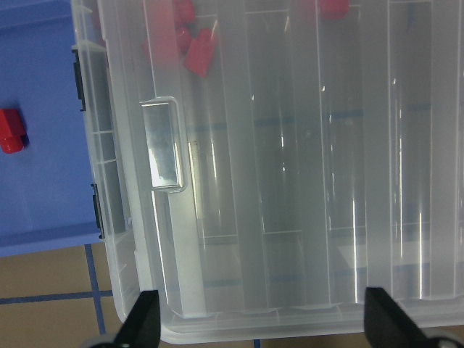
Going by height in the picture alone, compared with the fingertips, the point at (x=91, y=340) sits lower.
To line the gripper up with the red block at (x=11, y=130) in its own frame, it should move 31.2 centimeters left and 8.5 centimeters up.
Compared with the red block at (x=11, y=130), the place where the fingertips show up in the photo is lower.
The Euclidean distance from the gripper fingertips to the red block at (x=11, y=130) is 43.9 centimeters.
